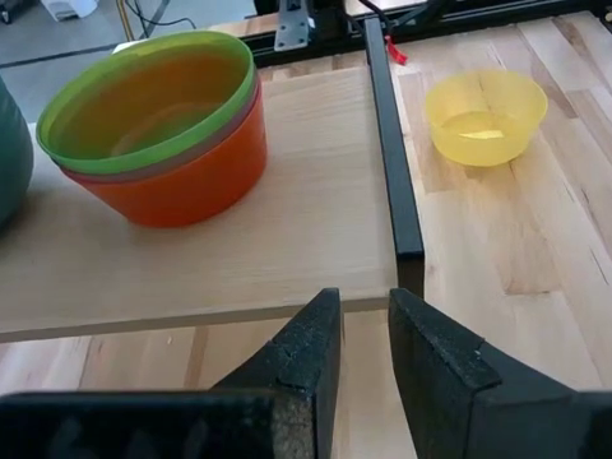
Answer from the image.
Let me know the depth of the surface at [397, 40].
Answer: About 59.6cm.
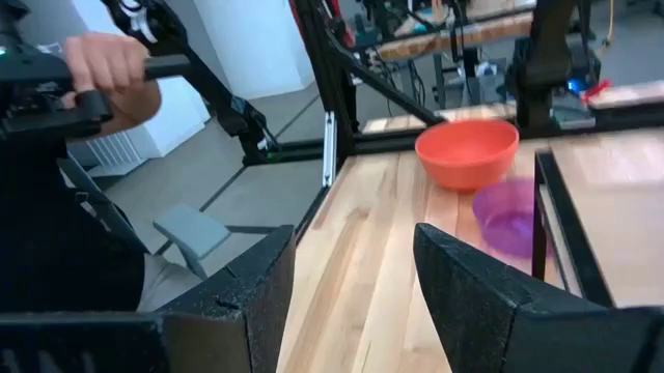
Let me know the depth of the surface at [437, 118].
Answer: About 65.4cm.
